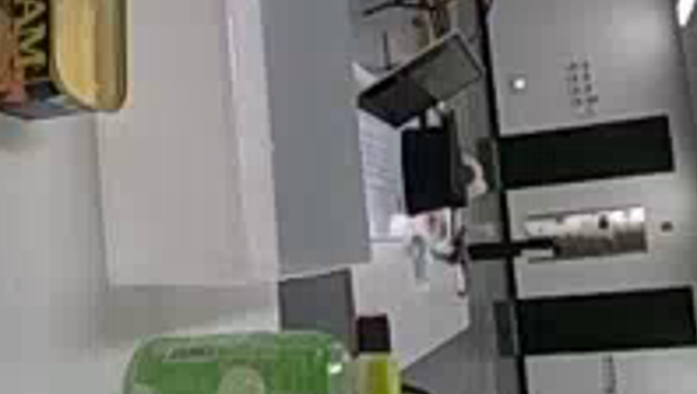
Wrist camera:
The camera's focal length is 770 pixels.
Operator: what depth is the point at (315,68) at
Robot: 67.5 cm
Operator: Quick one: the point at (579,240) or the point at (248,121), which is farther out from the camera?
Robot: The point at (579,240)
Operator: is the point at (540,82) nearer to camera compared to the point at (100,163)
(yes/no)
Robot: No
